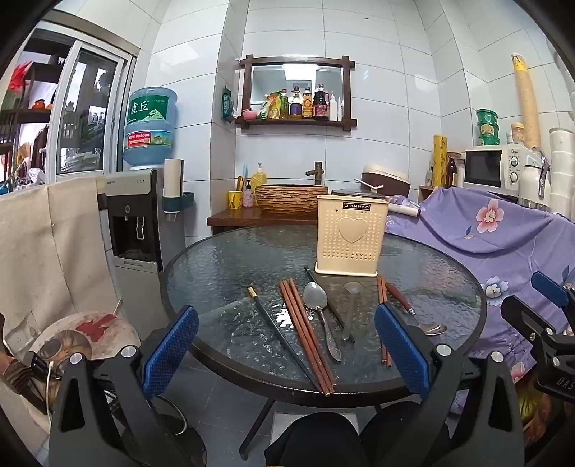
The cream perforated utensil holder at [351, 235] appears at a camera distance of 41 cm.
Measured from the camera, the metal spoon at [318, 304] is 33 cm away.
The camera sees the wood-handled spoon at [413, 311] at a depth of 29 cm.
When the basin at [291, 198] and the black chopstick at [280, 336] are compared by distance to the camera, the closer is the black chopstick.
